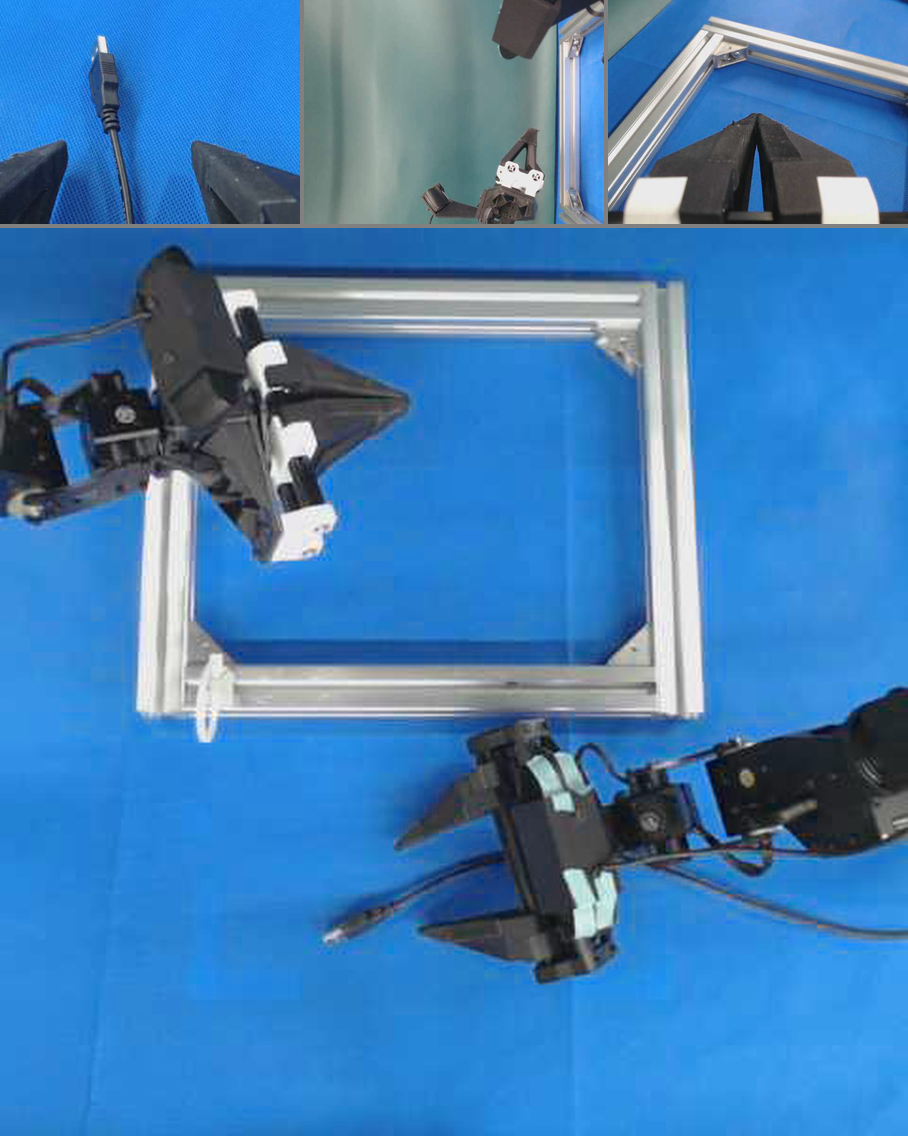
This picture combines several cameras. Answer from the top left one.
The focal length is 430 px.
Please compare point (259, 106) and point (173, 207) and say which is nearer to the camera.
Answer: point (173, 207)
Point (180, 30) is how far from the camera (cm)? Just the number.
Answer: 22.9
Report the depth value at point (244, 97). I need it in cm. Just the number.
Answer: 20.7
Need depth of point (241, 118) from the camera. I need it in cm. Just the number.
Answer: 20.1
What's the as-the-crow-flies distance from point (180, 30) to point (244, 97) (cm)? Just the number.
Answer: 5.1
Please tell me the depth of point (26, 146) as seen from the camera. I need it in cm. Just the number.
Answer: 18.2
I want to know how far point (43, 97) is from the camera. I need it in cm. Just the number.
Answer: 19.8
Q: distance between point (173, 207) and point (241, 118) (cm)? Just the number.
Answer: 5.6
